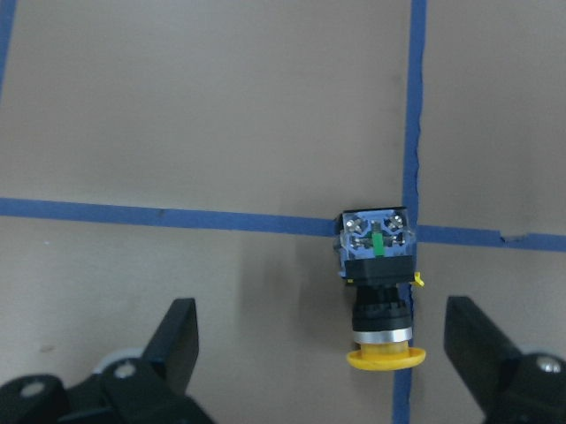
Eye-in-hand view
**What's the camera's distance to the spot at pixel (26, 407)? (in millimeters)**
~88 mm

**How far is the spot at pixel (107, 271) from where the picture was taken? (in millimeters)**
~222 mm

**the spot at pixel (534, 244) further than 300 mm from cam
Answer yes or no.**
no

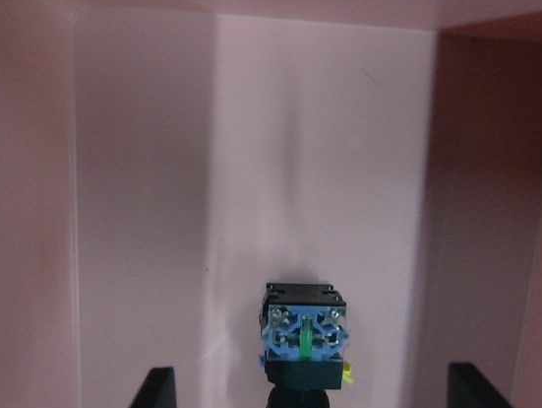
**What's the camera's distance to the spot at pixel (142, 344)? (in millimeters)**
~213 mm

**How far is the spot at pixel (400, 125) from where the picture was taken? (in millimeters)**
~210 mm

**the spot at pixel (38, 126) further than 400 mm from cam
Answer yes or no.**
no

